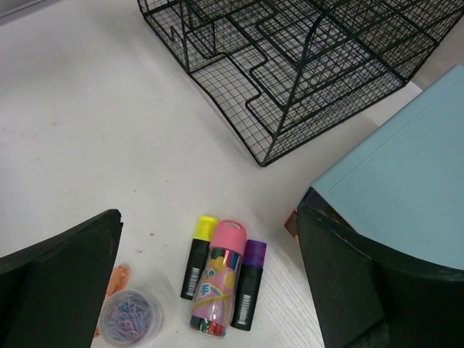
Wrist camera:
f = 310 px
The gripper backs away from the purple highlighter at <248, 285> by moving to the left.
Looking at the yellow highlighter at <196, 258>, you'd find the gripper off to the right in this shot.
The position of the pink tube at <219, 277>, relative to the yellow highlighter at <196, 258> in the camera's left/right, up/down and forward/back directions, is 28 millimeters right, 12 millimeters down and 36 millimeters back.
